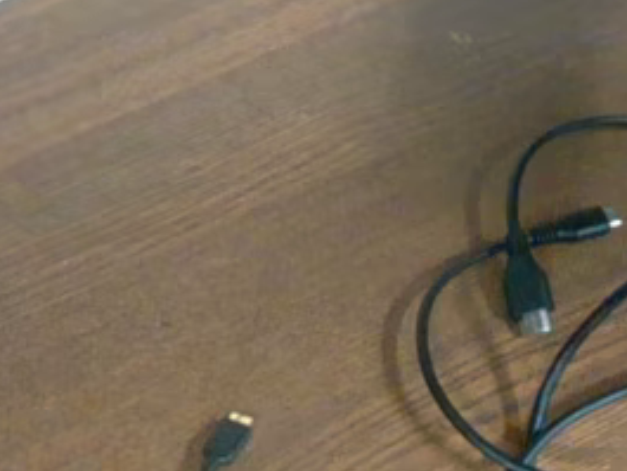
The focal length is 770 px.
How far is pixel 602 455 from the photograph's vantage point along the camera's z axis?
13.78 inches

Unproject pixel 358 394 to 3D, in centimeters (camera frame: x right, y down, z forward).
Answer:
(2.1, 7.7, 37.0)

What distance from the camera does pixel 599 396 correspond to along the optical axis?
363mm

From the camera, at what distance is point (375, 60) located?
0.495 meters

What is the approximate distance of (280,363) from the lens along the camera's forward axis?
1.248 feet

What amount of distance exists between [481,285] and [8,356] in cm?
24.9

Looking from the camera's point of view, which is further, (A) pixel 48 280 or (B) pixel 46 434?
(A) pixel 48 280

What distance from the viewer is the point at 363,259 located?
0.413 meters

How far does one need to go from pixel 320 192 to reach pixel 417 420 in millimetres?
142

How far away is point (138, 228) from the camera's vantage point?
429mm

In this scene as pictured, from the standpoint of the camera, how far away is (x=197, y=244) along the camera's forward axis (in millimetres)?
422

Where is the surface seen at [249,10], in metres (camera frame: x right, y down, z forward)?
(-0.044, -0.148, 0.525)

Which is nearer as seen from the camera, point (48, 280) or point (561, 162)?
point (48, 280)

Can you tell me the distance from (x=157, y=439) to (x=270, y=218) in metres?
0.138

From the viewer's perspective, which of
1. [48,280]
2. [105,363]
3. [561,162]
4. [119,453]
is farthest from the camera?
[561,162]

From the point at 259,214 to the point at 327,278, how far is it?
0.187 ft

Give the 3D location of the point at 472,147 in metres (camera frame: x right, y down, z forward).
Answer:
(0.089, -0.049, 0.453)

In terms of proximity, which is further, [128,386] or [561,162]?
[561,162]

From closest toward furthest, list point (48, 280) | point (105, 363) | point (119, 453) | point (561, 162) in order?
1. point (119, 453)
2. point (105, 363)
3. point (48, 280)
4. point (561, 162)

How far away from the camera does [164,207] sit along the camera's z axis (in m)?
0.437

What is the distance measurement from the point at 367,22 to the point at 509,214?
0.171 m

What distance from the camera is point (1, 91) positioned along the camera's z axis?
1.621 ft

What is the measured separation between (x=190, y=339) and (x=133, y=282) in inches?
1.91
